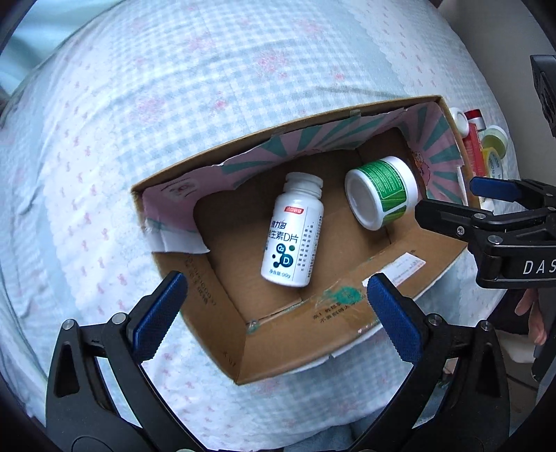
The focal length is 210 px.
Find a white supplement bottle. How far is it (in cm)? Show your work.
Pixel: (292, 240)
Opposite edges: (283, 284), (306, 174)
Apparent size = √((306 − 283)² + (284 − 174)²) = 112 px
Actual size ≈ 10.1 cm
Distance = focal length × actual size / apparent size = 210 × 10.1 / 112 = 18.9 cm
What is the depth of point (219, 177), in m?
0.17
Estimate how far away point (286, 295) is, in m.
0.22
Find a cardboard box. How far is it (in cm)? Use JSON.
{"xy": [259, 328], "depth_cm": 19.7}
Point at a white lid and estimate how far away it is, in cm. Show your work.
Pixel: (296, 181)
Opposite edges: (286, 180), (321, 187)
Apparent size = √((321 − 286)² + (187 − 180)²) = 36 px
Actual size ≈ 3.4 cm
Distance = focal length × actual size / apparent size = 210 × 3.4 / 36 = 19.8 cm
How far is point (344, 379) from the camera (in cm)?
22.5
